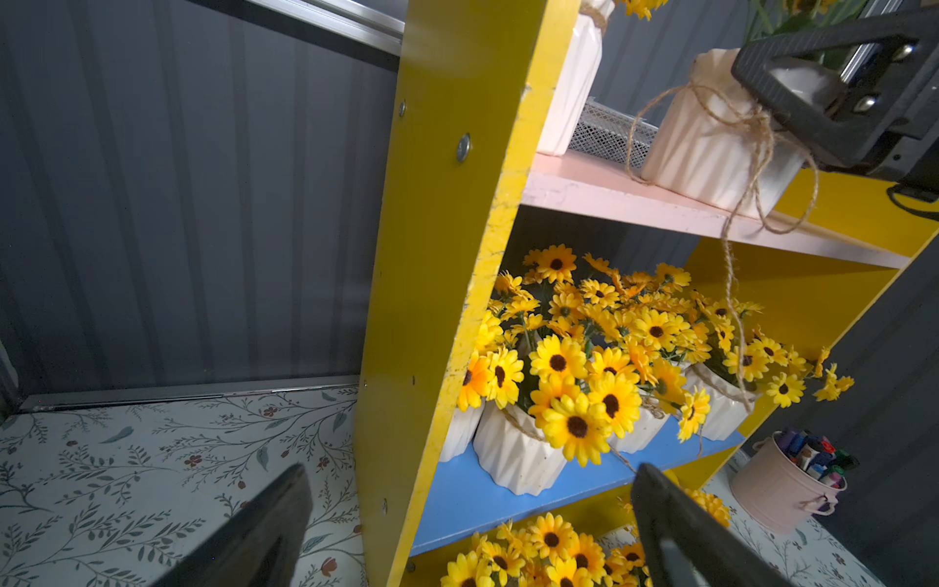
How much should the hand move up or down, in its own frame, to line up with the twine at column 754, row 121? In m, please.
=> 0.085 up
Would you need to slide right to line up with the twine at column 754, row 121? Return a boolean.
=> True
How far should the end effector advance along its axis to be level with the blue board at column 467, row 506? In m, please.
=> 0.113
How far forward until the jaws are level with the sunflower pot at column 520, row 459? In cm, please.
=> 13.1
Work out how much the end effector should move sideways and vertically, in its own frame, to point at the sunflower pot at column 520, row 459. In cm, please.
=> 4.4 right; 16.1 down
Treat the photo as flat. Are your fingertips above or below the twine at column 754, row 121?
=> Below
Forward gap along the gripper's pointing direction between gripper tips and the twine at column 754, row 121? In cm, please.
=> 15.0
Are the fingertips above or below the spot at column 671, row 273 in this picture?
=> Below
